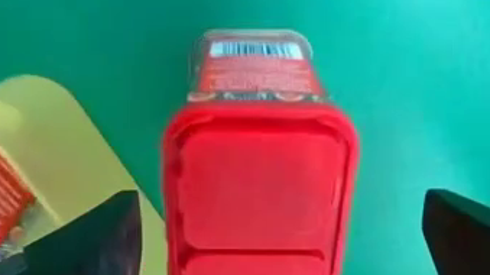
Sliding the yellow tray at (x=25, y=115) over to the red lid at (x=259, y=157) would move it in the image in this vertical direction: down.
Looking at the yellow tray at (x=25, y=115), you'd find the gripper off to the right in this shot.
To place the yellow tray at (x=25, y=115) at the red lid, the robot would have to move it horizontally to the right in the image.
